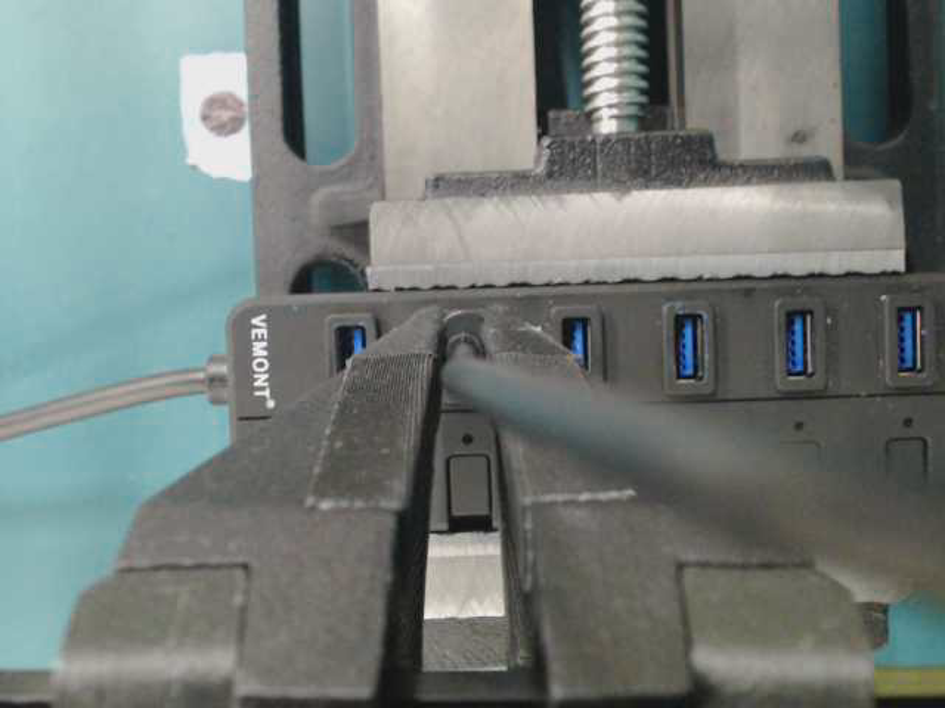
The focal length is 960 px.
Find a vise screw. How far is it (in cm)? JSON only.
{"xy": [616, 59], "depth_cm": 18.8}
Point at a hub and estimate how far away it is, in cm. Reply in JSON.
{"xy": [739, 428], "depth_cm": 18.0}
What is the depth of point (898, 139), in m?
0.222
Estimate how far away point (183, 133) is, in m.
0.230
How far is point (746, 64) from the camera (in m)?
0.203
